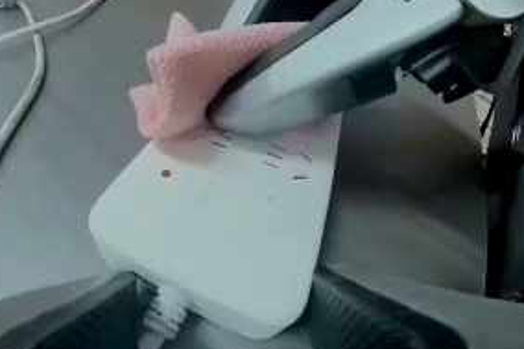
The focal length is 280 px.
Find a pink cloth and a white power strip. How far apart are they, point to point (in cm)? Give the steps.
Pink cloth: pixel (196, 63), depth ≈ 11.0 cm
White power strip: pixel (216, 216), depth ≈ 10.0 cm
Difference across the image ≈ 6.0 cm
Depth difference = 11.0 - 10.0 = 1.0 cm
Total distance = sqrt(difference across the image^2 + depth difference^2) = sqrt(6.0^2 + 1.0^2) = 6.1 cm
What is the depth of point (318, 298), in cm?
7.2
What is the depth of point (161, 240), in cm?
9.0
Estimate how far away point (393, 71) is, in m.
0.106
